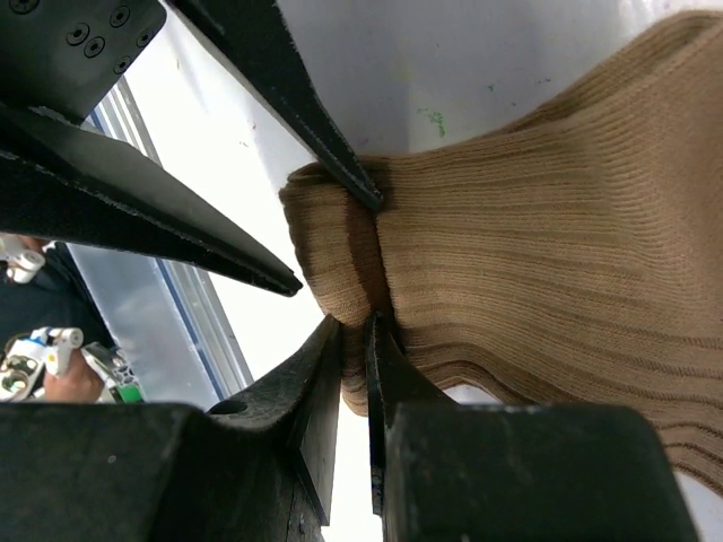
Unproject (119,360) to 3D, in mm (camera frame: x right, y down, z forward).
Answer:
(-421, 154, 737)

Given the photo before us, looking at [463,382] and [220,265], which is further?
[463,382]

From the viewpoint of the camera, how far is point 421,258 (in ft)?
0.430

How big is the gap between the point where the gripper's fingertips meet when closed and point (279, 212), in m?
0.073

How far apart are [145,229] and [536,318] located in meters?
0.093

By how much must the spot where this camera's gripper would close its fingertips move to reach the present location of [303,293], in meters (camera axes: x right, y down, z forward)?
(-0.026, -0.007, 0.059)

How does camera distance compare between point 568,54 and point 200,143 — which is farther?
point 200,143

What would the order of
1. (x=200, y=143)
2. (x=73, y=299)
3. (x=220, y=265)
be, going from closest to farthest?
(x=220, y=265) < (x=200, y=143) < (x=73, y=299)

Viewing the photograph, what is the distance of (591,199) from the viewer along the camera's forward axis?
8.9 centimetres

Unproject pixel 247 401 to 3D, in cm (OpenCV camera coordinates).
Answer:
(-2.2, 2.3, 7.8)

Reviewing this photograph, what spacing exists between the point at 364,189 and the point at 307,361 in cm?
5.0

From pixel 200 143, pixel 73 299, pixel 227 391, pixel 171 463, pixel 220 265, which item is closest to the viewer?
pixel 171 463

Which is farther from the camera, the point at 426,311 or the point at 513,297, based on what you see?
the point at 426,311

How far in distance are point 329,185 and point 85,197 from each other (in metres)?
0.062

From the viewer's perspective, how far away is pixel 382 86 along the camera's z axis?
0.417 feet

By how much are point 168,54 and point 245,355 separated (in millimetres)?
184

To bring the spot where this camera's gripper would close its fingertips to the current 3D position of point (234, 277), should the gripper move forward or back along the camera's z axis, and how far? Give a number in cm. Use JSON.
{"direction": "back", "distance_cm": 3.3}

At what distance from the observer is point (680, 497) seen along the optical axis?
1.17 inches

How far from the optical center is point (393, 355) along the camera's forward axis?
4.15 inches

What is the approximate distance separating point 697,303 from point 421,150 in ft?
0.247

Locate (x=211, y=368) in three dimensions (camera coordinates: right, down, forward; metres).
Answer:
(-0.132, 0.083, 0.368)

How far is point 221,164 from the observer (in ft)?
0.714

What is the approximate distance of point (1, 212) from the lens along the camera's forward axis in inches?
3.09

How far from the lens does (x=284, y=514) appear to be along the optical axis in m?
0.067

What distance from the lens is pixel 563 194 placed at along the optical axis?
9.4 cm

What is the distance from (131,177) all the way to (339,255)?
5.7 cm

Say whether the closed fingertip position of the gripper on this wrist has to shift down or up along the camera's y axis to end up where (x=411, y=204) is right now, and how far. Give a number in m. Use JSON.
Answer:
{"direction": "up", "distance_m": 0.037}
